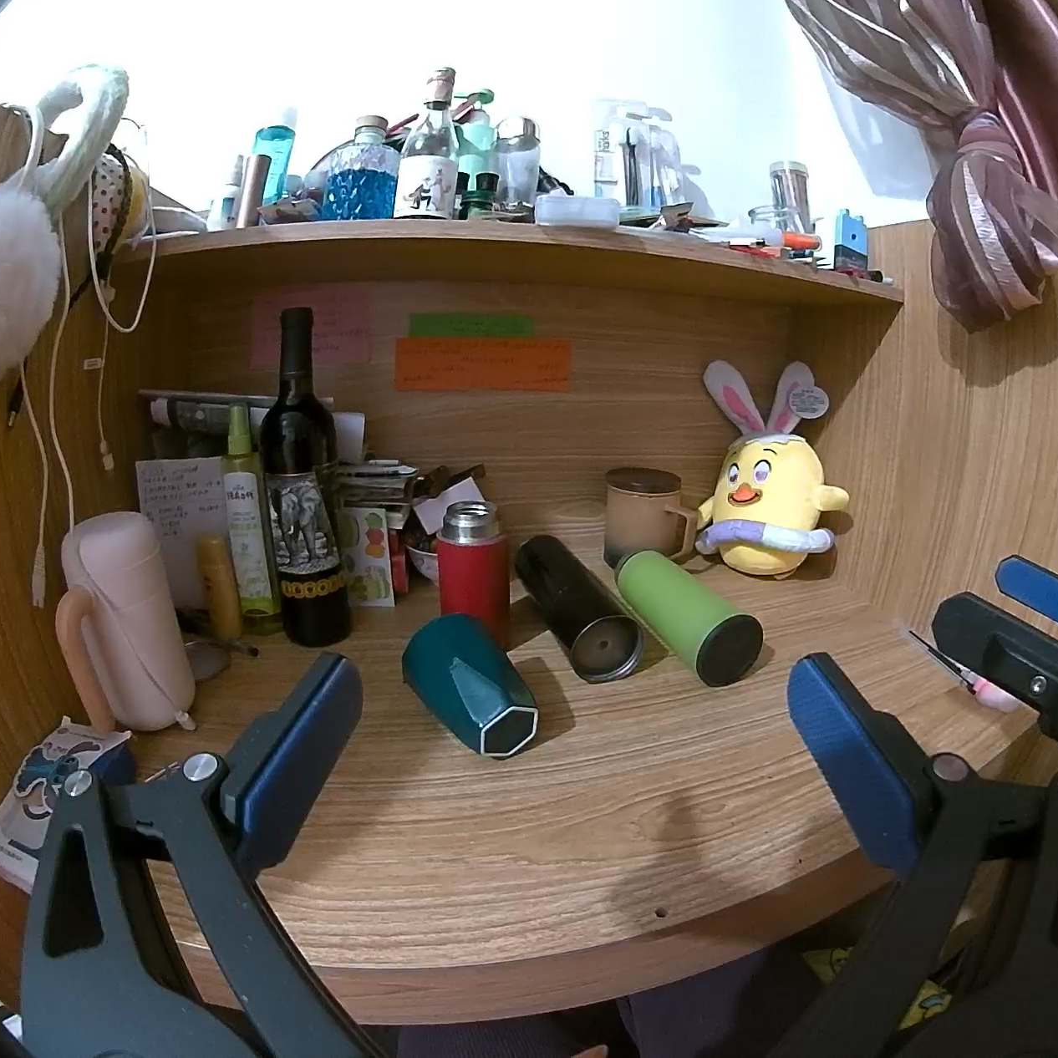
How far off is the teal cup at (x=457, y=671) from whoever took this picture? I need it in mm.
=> Roughly 309mm
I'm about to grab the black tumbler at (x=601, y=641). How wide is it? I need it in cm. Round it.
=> Roughly 6cm
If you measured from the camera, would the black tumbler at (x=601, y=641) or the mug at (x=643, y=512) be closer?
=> The black tumbler
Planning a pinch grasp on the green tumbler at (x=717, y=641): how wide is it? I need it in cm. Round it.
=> Roughly 6cm
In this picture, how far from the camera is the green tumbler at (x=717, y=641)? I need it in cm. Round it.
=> Roughly 38cm
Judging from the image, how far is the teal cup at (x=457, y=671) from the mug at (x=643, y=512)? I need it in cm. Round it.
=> Roughly 33cm
